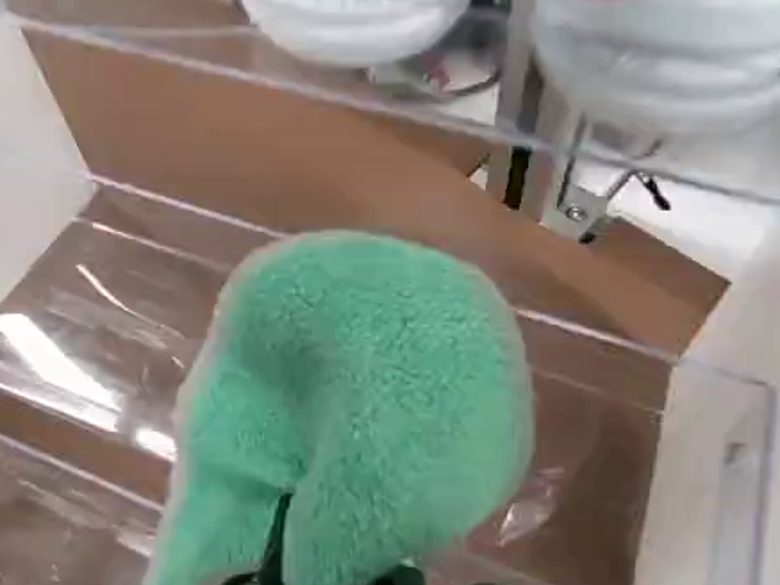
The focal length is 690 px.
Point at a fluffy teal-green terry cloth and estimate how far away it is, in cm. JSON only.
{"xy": [357, 384], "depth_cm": 12.0}
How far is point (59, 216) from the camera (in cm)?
39.9
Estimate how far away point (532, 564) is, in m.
0.287
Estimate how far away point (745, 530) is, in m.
0.176
